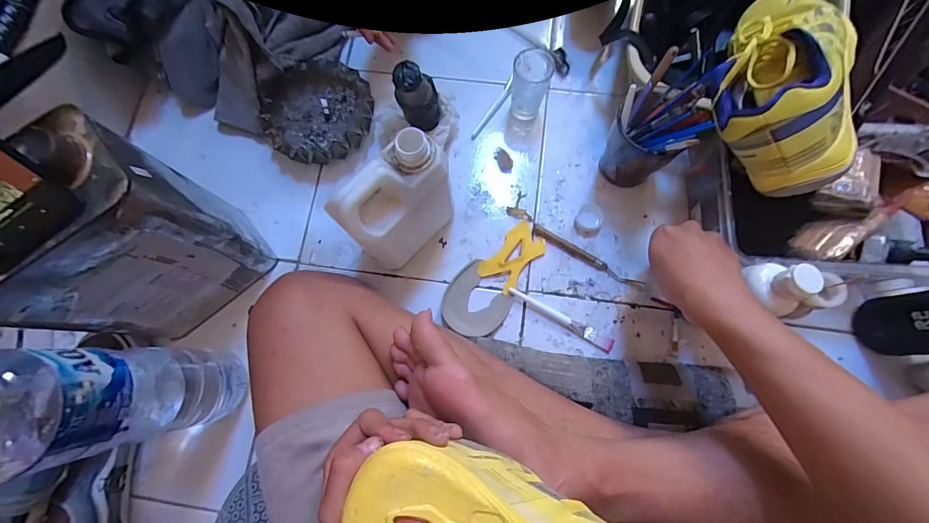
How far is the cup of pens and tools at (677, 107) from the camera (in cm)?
47.5
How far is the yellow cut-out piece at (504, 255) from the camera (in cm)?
51.1
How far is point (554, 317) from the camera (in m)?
0.48
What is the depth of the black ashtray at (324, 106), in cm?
54.9
